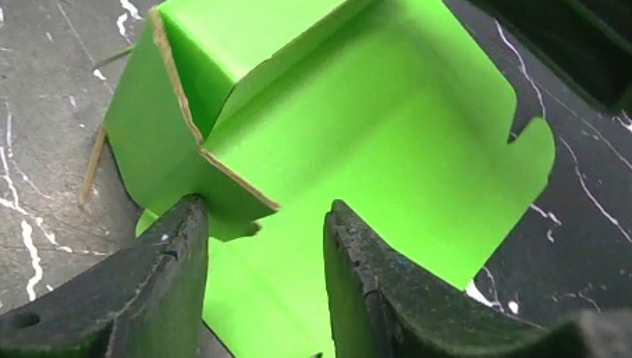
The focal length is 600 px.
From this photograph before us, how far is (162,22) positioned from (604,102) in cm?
13.9

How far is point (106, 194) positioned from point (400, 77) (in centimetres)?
12.0

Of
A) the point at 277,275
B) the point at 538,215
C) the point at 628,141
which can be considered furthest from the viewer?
the point at 628,141

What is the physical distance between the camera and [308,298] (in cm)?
20.5

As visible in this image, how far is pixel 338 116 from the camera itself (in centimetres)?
22.4

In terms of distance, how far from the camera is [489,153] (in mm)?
248

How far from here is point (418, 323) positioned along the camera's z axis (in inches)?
2.92

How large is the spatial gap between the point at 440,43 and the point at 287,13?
13.4cm

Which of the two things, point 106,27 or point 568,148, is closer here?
point 106,27

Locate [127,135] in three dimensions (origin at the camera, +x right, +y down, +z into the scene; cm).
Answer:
(-5.3, -1.2, 16.5)

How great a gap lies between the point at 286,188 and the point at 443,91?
0.264 ft

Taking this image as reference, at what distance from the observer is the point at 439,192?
9.21 inches

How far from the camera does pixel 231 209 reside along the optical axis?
151mm

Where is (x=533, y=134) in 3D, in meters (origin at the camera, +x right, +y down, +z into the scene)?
(0.092, -0.019, 0.261)

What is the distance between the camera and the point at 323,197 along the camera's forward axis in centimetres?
21.5

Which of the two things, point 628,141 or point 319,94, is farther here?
point 628,141

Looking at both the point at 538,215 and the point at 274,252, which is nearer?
the point at 274,252

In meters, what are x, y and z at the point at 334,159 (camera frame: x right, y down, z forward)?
(0.006, -0.007, 0.219)

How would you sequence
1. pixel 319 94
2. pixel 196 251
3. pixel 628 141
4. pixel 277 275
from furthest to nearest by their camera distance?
1. pixel 628 141
2. pixel 319 94
3. pixel 277 275
4. pixel 196 251

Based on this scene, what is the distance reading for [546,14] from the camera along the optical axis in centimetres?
19.2

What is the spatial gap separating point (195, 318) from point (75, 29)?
0.375 ft

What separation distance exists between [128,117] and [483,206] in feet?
0.47

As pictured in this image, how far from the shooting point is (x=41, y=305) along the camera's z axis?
0.08 metres
